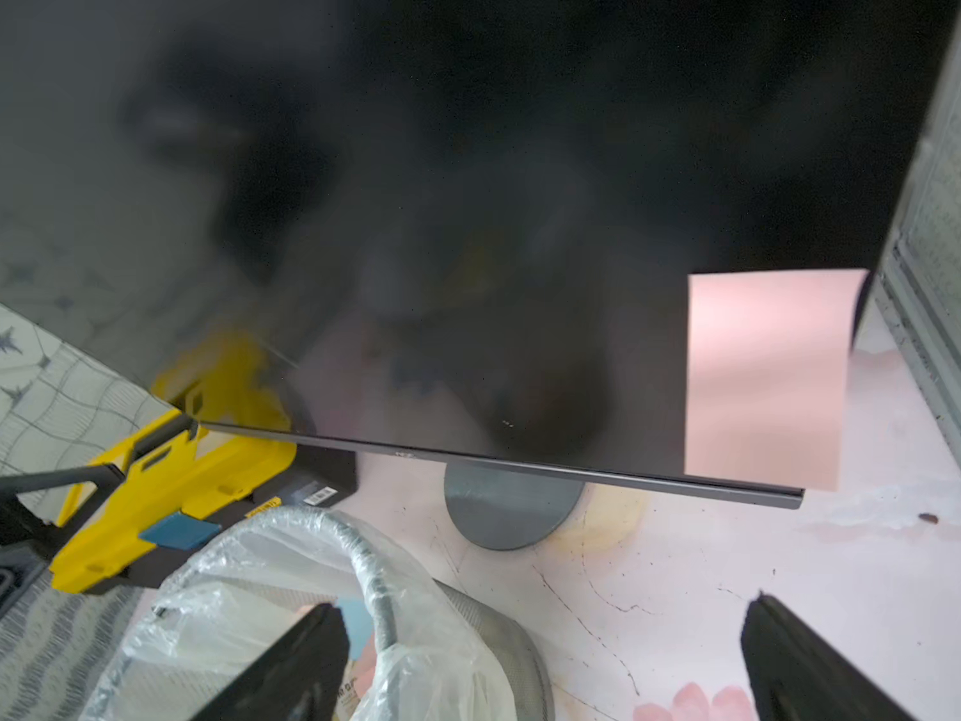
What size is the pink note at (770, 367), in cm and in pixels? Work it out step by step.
Real size: about 7.2 cm
Edge pixels: (761, 482), (778, 272)
Size in pixels = sqrt((778 - 761)^2 + (482 - 272)^2) = 211 px
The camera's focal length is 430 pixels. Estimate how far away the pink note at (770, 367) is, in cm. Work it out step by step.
Distance from the camera = focal length * real size / size in pixels = 430 * 7.2 / 211 = 14.7 cm
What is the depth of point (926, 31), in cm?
8.6
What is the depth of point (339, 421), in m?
0.369
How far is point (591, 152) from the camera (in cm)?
12.6
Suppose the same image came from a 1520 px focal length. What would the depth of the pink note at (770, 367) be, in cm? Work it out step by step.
Distance from the camera = focal length * real size / size in pixels = 1520 * 7.2 / 211 = 51.9 cm
